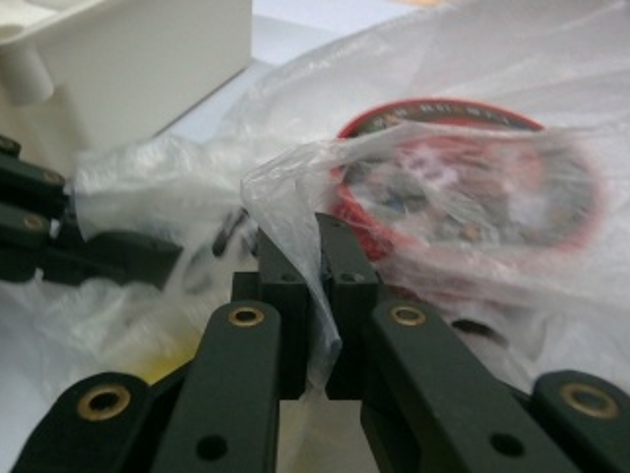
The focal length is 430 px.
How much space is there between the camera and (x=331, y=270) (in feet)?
0.281

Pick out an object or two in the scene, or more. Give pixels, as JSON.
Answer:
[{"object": "bag", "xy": [294, 186]}, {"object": "red lid", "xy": [461, 186]}]

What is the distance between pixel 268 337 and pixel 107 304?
91 millimetres

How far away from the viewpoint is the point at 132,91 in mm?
207

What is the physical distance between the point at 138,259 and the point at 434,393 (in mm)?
112

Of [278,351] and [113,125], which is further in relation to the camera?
[113,125]

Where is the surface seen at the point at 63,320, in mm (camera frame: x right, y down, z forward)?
(-84, 28, 136)

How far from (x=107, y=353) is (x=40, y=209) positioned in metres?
0.056

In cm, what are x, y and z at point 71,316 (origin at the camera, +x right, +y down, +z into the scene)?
(-8.1, 2.7, 13.5)

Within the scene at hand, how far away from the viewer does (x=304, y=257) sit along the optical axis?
95 mm

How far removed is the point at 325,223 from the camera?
4.37 inches

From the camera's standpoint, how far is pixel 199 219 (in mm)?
142

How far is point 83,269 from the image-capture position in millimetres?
132

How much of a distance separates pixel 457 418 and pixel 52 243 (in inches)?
4.88

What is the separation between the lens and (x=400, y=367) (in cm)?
6.4

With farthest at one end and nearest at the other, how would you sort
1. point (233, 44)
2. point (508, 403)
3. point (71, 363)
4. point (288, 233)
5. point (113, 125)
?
1. point (233, 44)
2. point (113, 125)
3. point (71, 363)
4. point (288, 233)
5. point (508, 403)

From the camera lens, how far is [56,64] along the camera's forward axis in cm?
16.0

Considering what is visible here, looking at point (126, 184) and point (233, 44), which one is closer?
point (126, 184)
